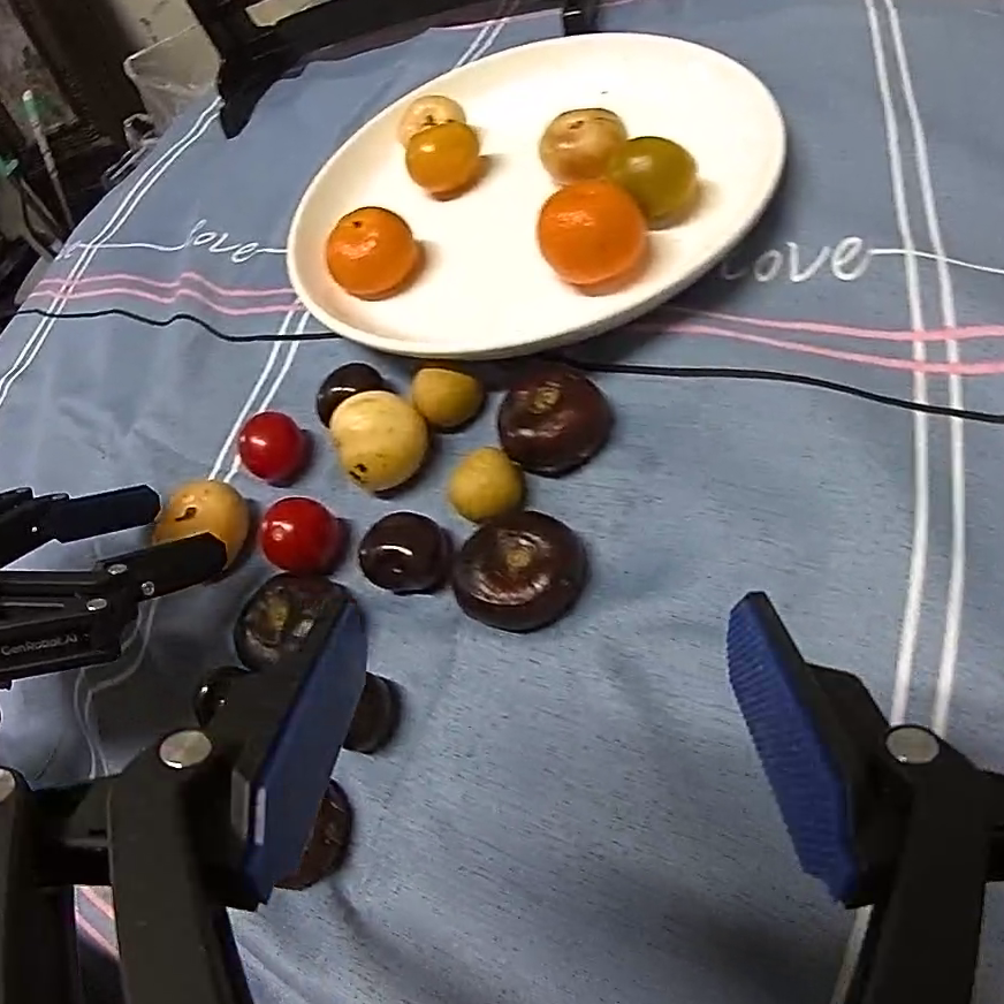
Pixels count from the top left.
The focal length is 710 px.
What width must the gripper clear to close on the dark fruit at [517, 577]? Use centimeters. Approximately 4.2 centimeters.
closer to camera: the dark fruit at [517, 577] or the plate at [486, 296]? The dark fruit is nearer.
